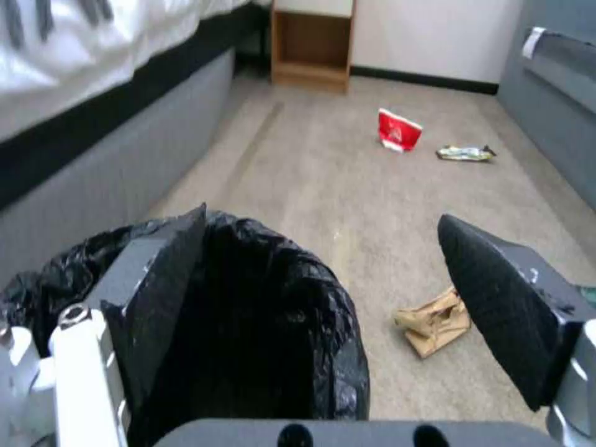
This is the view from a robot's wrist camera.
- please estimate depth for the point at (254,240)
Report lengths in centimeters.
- 28.9 centimeters
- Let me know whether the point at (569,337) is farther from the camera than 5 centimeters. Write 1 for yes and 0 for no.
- 1
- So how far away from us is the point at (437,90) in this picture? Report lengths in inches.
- 65.0 inches
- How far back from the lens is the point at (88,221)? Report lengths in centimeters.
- 58.9 centimeters
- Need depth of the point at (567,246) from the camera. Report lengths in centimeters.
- 77.8 centimeters
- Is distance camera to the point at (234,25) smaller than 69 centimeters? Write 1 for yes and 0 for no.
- 0
